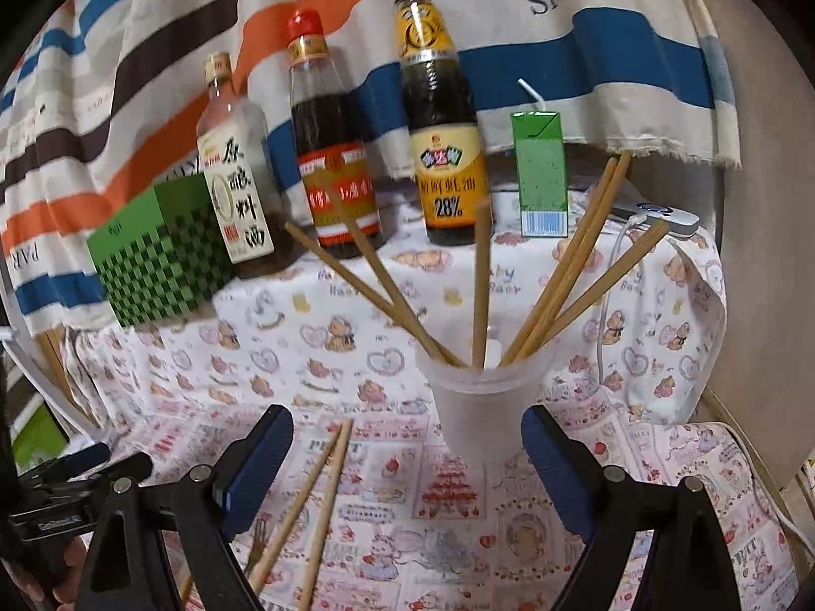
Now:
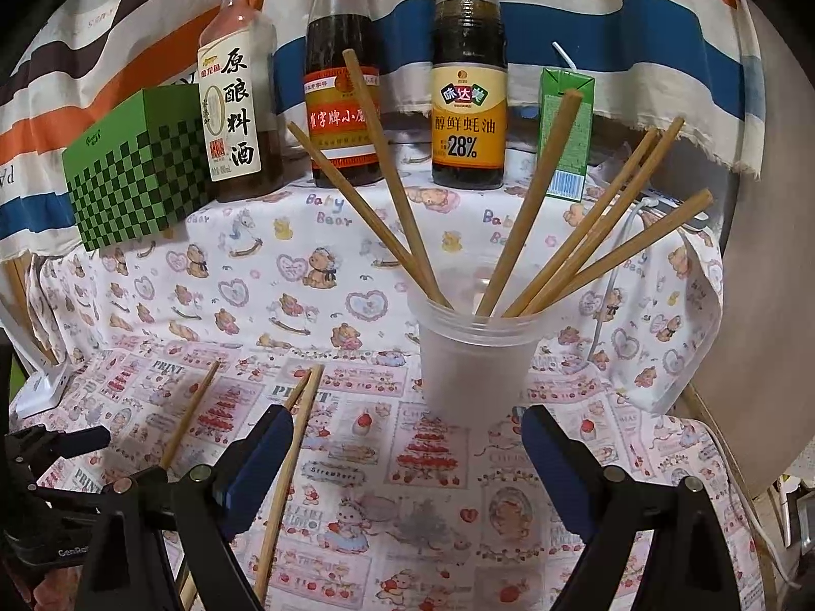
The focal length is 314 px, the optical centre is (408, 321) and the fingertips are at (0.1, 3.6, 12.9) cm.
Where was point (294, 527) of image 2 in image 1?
[333, 561]
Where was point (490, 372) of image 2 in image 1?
[494, 413]
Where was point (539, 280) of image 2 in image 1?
[529, 323]
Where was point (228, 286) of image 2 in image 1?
[259, 355]
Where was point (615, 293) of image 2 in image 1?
[617, 315]
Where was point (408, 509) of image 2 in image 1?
[432, 539]
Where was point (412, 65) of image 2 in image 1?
[392, 131]
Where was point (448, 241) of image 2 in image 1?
[449, 296]
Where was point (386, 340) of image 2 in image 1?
[408, 391]
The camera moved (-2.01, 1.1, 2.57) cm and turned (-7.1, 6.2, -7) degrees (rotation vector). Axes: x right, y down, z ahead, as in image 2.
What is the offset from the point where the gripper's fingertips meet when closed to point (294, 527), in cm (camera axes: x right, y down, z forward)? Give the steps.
Same point in image 1: (333, 561)
Lens distortion: too large to triangulate
Estimated depth: about 15.4 cm
Right of the camera: about -7.0 cm
Down from the camera: about 12.7 cm
Offset = (right, down, depth) - fingertips = (-7.0, 12.7, 15.4) - (0.1, 3.6, 12.9) = (-7.1, 9.1, 2.5) cm
Between the fingers? no
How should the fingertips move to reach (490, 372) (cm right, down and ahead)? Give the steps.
Same point in image 1: (494, 413)
Lens distortion: small
With the camera's turn undone = (494, 413) rotated by (7.1, -6.2, 7) degrees = (448, 378)
Disparity in x = 448 - 490 = -42 px
Pixels from centre = 448 - 408 = 40 px
Depth = (focal length * move right - pixels from centre * move ahead) / disparity = (314 * (-2.01) - 40 * 2.57) / (-42) = (-631.14 - 102.8) / (-42) = -733.94 / (-42) = 17.5 cm
Right of the camera = (x - centre x) * depth / focal length = (490 - 408) * 17.5 / 314 = 4.6 cm
Down from the camera = (y - centre y) * depth / focal length = (372 - 321) * 17.5 / 314 = 2.8 cm
Offset = (right, down, depth) - fingertips = (4.6, 2.8, 17.5) - (0.1, 3.6, 12.9) = (4.5, -0.8, 4.6) cm
Between the fingers? no
